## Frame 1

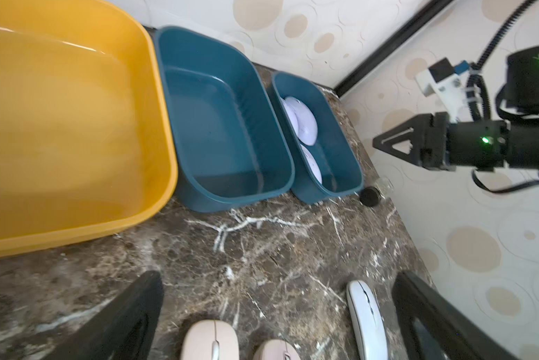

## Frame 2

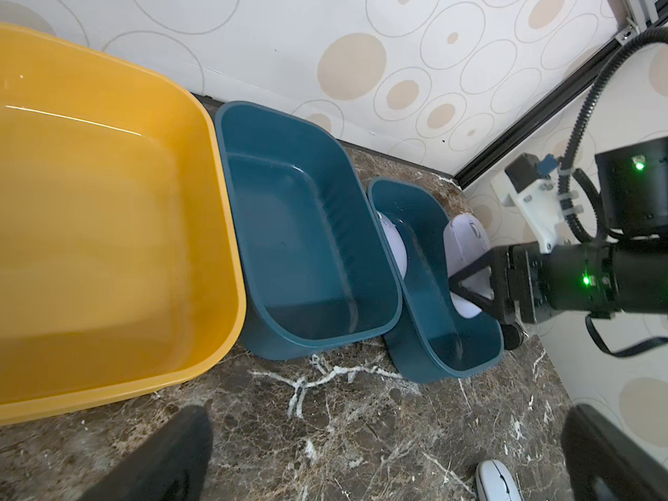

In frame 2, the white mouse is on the right.
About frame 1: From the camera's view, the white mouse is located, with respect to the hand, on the right.
